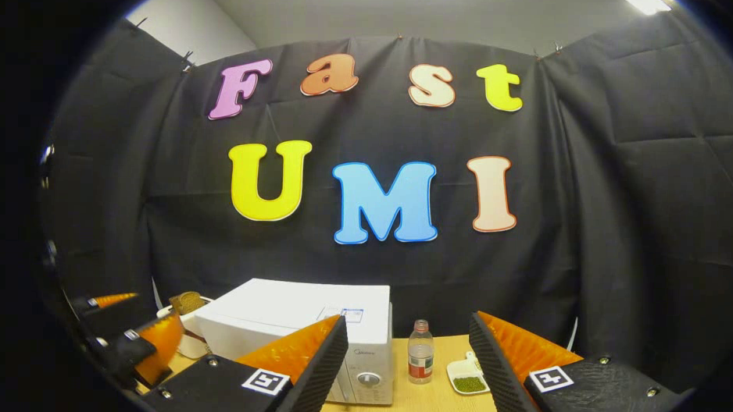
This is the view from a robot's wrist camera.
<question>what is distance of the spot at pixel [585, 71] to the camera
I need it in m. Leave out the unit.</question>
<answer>0.584</answer>
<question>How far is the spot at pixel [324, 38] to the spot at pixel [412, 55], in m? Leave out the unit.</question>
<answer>0.493</answer>
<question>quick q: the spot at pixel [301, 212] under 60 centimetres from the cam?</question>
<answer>nope</answer>
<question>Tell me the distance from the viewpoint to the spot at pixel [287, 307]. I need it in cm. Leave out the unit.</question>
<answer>48.2</answer>
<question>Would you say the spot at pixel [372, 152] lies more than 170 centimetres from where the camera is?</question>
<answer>nope</answer>
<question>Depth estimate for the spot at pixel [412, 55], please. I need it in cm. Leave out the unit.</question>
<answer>88.9</answer>
